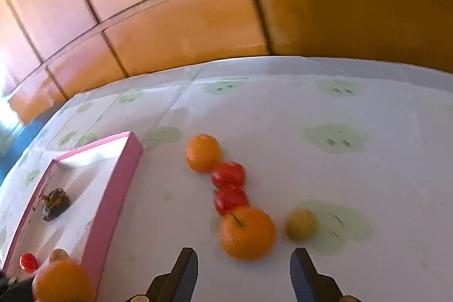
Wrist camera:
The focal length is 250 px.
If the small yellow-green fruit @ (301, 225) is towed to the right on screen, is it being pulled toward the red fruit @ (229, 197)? No
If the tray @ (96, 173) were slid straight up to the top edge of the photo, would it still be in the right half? No
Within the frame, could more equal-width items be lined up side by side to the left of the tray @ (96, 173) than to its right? No
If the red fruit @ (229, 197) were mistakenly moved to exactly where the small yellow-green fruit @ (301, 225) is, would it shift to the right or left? Right
